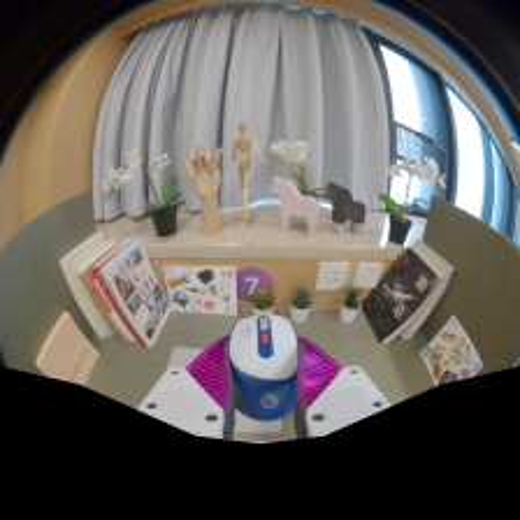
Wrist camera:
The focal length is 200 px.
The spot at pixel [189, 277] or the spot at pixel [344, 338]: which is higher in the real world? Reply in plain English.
Of the spot at pixel [189, 277] and the spot at pixel [344, 338], the spot at pixel [189, 277] is higher.
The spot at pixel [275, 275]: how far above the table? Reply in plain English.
Relative to the table, the height of the spot at pixel [275, 275] is 123 mm.
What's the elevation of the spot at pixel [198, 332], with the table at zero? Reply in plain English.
Measured up from the table, the spot at pixel [198, 332] is at 0 mm.
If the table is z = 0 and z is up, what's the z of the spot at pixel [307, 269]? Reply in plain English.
Measured up from the table, the spot at pixel [307, 269] is at 143 mm.
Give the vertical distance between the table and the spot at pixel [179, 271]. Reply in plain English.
Measured up from the table, the spot at pixel [179, 271] is at 132 mm.
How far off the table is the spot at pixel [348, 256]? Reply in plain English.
The spot at pixel [348, 256] is 181 mm above the table.
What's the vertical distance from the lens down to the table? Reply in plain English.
The camera is 418 mm above the table.
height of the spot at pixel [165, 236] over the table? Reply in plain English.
Measured up from the table, the spot at pixel [165, 236] is at 212 mm.
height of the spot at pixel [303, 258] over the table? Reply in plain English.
Relative to the table, the height of the spot at pixel [303, 258] is 173 mm.
